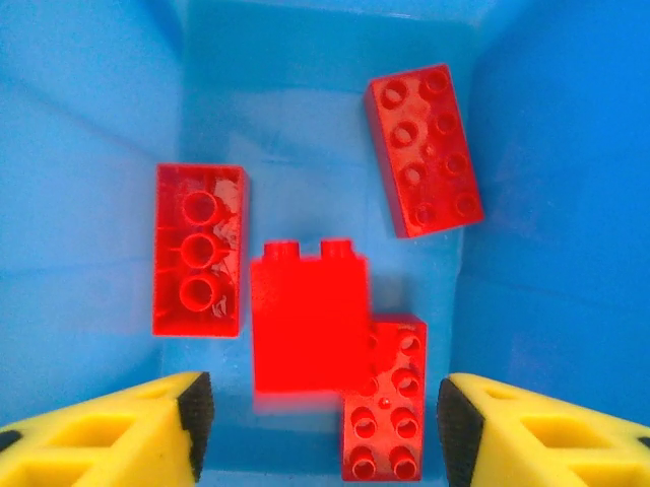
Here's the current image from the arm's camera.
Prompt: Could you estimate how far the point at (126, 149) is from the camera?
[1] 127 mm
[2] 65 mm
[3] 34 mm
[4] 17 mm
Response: [1]

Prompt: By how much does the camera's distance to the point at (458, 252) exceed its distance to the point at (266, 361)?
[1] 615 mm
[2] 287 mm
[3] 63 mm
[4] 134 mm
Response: [3]

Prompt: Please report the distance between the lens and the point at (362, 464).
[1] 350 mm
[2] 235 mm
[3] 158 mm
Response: [3]

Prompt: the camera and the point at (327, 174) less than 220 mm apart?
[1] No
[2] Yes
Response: [2]

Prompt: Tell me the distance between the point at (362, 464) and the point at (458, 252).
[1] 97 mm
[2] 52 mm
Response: [1]

